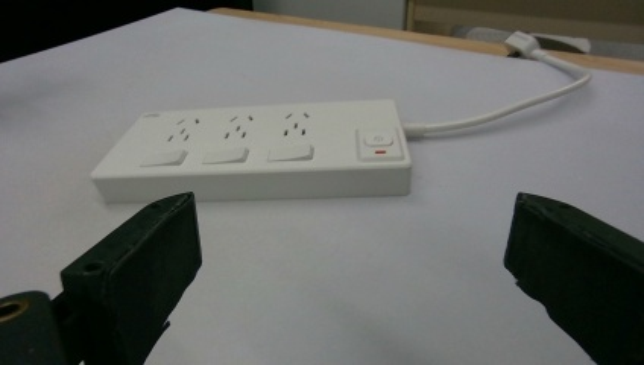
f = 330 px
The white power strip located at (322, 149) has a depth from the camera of 21.8 cm.
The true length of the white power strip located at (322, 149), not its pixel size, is 20.9 cm.
